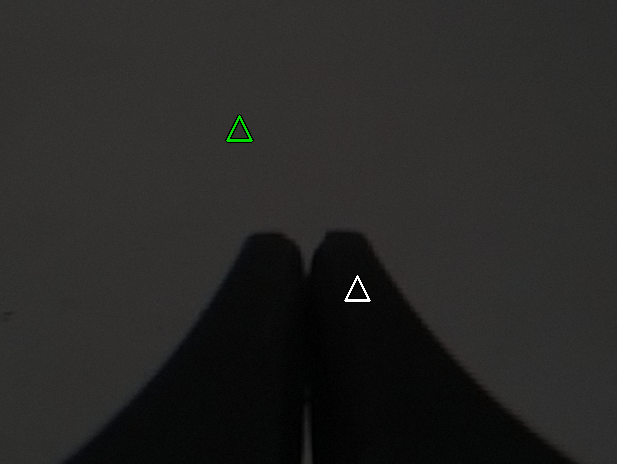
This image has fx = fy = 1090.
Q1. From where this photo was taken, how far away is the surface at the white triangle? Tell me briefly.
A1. 10.3cm or so.

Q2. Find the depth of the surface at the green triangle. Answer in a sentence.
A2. That's 42.9cm.

